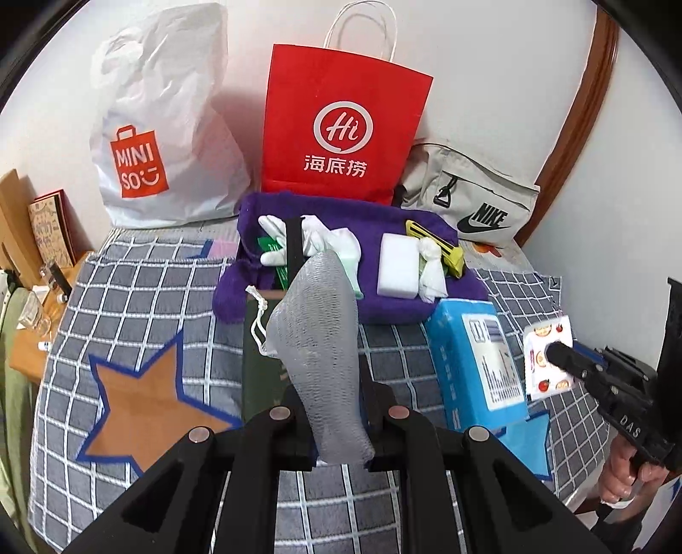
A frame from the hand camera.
The camera sees the spot at pixel (131, 197) at a depth of 10.2 in.
The distance from the camera to the spot at pixel (302, 360) is 3.2 in.
A string stretched from the spot at pixel (406, 93) to the spot at pixel (514, 146) would measure 15.6 in.
